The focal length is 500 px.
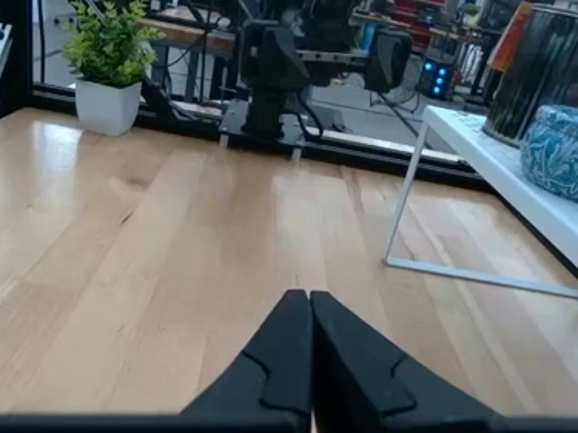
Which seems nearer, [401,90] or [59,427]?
[59,427]

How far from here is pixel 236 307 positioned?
374 millimetres

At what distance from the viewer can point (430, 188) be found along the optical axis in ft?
2.387

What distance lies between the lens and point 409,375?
0.068m

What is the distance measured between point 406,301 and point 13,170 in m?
0.415

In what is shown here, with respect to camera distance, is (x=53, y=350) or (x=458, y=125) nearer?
(x=53, y=350)

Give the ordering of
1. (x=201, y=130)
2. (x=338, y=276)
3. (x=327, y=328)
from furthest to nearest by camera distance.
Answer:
1. (x=201, y=130)
2. (x=338, y=276)
3. (x=327, y=328)

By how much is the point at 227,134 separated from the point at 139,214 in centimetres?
26.5

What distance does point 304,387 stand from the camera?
6.5 cm

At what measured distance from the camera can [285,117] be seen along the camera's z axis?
0.749 metres

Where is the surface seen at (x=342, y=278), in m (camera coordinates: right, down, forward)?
(0.048, 0.055, 0.448)

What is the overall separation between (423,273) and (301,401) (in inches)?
17.55

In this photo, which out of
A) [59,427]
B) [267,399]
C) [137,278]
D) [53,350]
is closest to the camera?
[59,427]

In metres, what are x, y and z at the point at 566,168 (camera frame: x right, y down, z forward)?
(0.137, -0.024, 0.254)

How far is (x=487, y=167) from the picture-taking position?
30.6cm

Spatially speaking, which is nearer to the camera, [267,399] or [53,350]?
[267,399]

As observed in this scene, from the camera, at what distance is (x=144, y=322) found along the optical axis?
336mm

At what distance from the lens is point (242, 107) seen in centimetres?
77.6

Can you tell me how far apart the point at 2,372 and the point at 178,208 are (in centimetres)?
25.7

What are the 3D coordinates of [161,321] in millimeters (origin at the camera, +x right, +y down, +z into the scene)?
(-89, 73, 340)

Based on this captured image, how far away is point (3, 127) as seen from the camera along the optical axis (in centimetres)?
61.0

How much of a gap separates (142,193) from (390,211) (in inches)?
11.56

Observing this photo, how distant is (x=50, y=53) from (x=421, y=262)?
578mm
